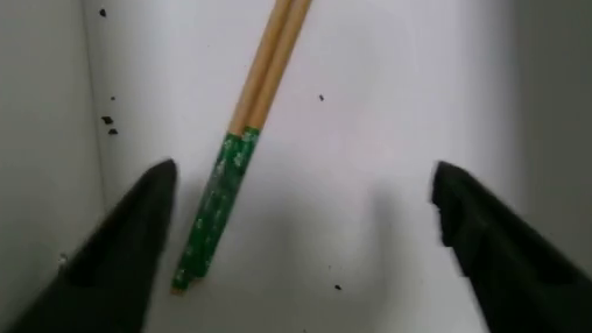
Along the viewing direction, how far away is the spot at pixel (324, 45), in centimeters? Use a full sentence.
The spot at pixel (324, 45) has a depth from the camera of 18.3 cm.
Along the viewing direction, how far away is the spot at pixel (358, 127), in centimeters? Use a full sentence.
The spot at pixel (358, 127) has a depth from the camera of 18.7 cm.
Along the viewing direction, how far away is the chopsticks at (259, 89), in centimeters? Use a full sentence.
The chopsticks at (259, 89) has a depth from the camera of 17.2 cm.
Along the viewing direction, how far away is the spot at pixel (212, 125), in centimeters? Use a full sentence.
The spot at pixel (212, 125) has a depth from the camera of 17.0 cm.
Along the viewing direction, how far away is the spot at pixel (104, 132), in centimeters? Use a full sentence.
The spot at pixel (104, 132) has a depth from the camera of 16.3 cm.
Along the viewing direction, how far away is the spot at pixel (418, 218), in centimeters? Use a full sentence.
The spot at pixel (418, 218) has a depth from the camera of 19.3 cm.
